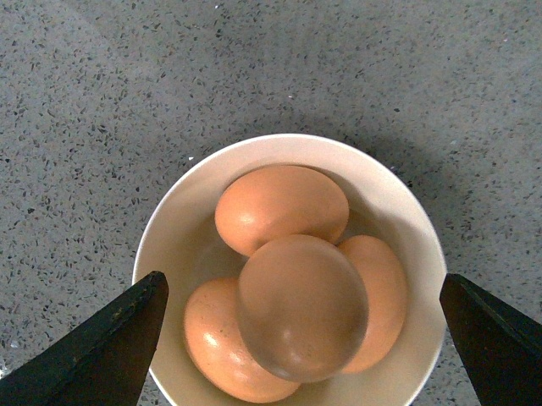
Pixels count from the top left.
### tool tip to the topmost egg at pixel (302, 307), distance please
0.8 centimeters

